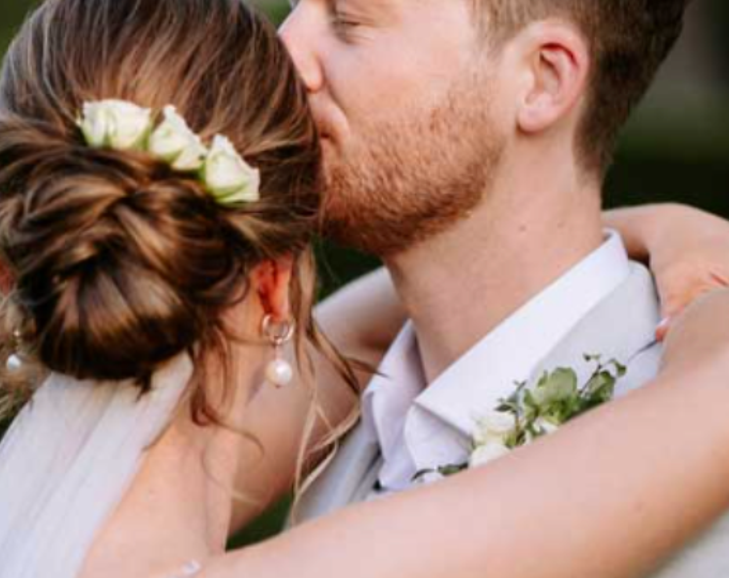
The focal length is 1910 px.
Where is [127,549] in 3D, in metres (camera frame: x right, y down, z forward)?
(-0.29, 0.32, 2.35)

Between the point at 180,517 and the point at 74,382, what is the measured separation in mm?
249

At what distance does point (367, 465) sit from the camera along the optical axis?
3160 millimetres

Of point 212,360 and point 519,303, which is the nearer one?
point 212,360

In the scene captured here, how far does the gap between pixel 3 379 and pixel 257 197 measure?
491 mm

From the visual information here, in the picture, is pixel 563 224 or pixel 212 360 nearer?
pixel 212 360

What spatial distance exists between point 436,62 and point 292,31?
0.23 m

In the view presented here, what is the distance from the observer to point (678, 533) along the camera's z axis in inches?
90.9

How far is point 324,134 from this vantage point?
9.72 ft

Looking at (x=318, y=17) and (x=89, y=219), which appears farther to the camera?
(x=318, y=17)

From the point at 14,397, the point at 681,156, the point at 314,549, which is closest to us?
the point at 314,549

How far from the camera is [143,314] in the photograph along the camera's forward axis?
7.52 ft

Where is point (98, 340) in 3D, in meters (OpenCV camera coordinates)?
(-0.32, 0.06, 2.30)

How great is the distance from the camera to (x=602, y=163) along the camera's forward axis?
320cm

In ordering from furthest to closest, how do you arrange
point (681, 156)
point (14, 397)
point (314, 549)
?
point (681, 156) → point (14, 397) → point (314, 549)

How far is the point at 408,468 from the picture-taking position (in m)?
3.00

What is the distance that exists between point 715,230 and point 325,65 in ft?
2.20

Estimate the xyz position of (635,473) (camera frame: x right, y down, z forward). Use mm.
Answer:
(321, 219, 2263)

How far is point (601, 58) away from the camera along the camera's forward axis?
310cm

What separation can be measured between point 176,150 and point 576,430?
0.59 metres

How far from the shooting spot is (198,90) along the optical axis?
242cm

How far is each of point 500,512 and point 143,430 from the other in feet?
1.60

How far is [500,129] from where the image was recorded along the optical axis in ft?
9.88
